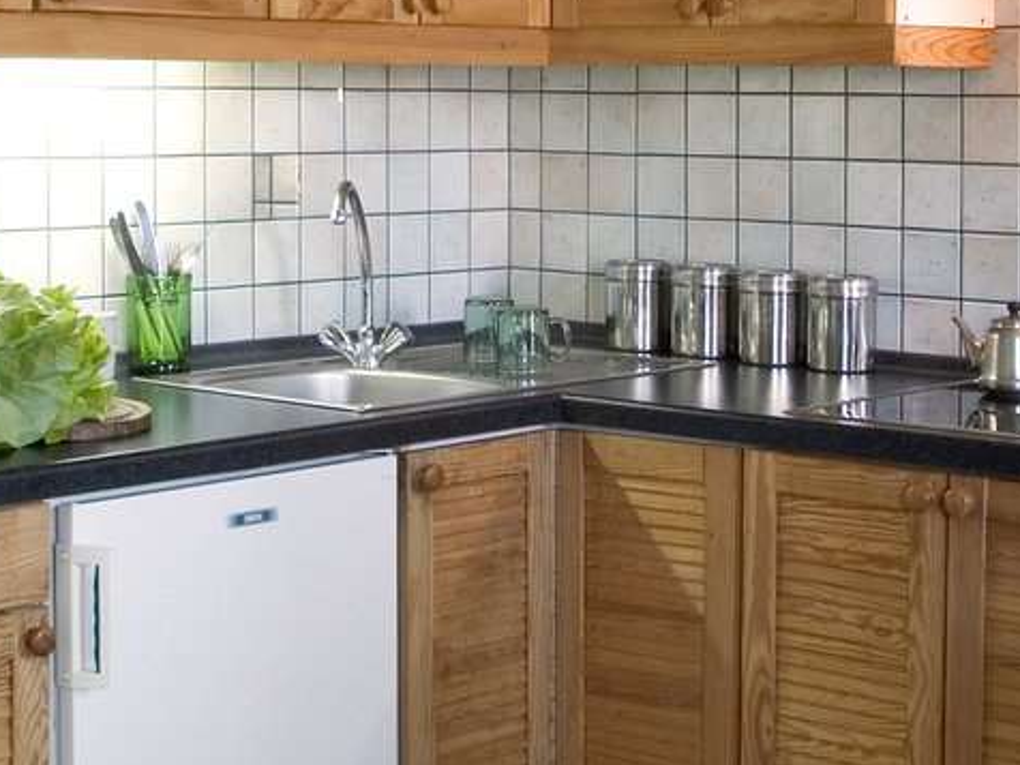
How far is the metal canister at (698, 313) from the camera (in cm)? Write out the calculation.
Edge pixels: (703, 263), (702, 362)
Physical size: about 16.0 cm
Size in pixels = sqrt((703 - 702)^2 + (362 - 263)^2) = 99 px
Focal length: about 2580 px
Depth = focal length * physical size / size in pixels = 2580 * 16.0 / 99 = 417.0 cm
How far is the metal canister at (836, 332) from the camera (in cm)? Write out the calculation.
Edge pixels: (840, 274), (840, 376)
Physical size: about 15.9 cm
Size in pixels = 376 - 274 = 102 px
Depth = focal length * physical size / size in pixels = 2580 * 15.9 / 102 = 402.2 cm
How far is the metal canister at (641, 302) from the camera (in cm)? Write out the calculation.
Edge pixels: (637, 258), (637, 357)
Physical size: about 16.2 cm
Size in pixels = 357 - 258 = 99 px
Depth = focal length * physical size / size in pixels = 2580 * 16.2 / 99 = 422.2 cm
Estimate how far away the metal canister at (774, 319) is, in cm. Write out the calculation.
Edge pixels: (770, 270), (770, 370)
Physical size: about 15.8 cm
Size in pixels = 370 - 270 = 100 px
Depth = focal length * physical size / size in pixels = 2580 * 15.8 / 100 = 407.6 cm
